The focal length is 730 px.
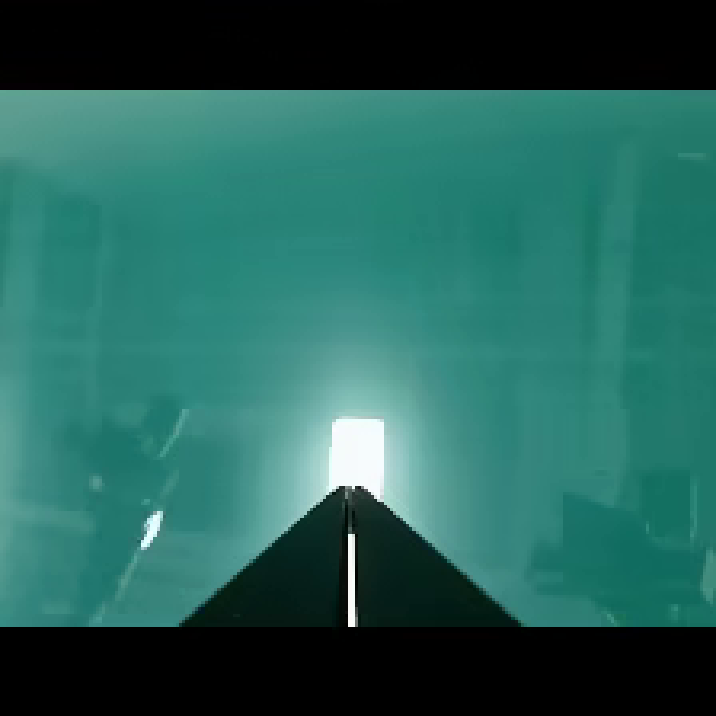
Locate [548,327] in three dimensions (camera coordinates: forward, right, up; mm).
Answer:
(337, 109, 32)

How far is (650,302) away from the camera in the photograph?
32.2cm

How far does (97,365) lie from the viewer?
42.5 cm

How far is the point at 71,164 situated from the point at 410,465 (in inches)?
10.98

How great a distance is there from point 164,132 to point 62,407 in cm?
17.3

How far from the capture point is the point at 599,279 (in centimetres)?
33.1

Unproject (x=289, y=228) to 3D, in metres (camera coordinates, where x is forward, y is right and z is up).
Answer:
(0.393, -0.012, 0.091)

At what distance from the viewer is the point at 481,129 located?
357 millimetres

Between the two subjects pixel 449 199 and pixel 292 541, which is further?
pixel 449 199

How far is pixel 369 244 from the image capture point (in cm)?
37.3

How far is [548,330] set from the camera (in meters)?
0.337

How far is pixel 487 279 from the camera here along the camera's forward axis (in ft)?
1.146

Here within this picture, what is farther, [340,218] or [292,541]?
[340,218]

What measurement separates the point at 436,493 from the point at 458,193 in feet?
0.480

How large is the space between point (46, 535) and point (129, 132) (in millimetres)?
245

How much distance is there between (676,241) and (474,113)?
11.3 centimetres

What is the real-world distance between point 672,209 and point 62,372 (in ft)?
1.100

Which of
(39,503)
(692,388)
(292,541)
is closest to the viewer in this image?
(292,541)

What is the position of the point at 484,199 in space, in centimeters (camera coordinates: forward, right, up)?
(35.2, 8.3, 9.5)

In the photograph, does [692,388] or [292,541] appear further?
[692,388]

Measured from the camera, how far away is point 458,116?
36.1 centimetres

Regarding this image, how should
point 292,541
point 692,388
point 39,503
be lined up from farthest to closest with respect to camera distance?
point 39,503
point 692,388
point 292,541

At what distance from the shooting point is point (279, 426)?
0.382 m
